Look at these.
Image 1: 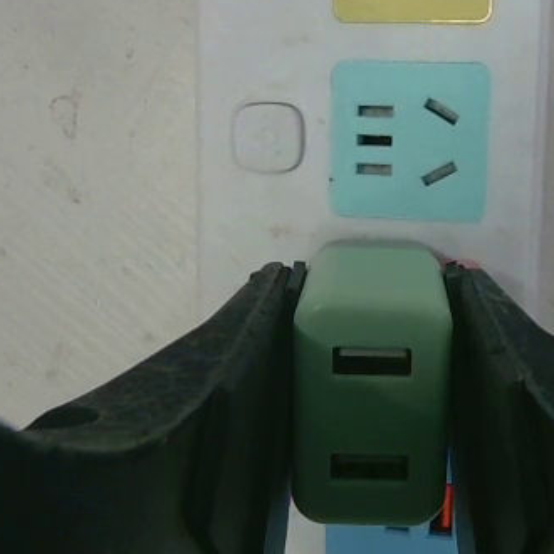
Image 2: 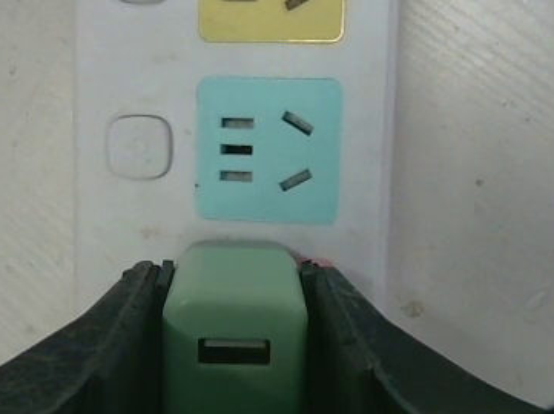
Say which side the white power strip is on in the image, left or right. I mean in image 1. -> right
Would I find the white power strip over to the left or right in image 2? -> right
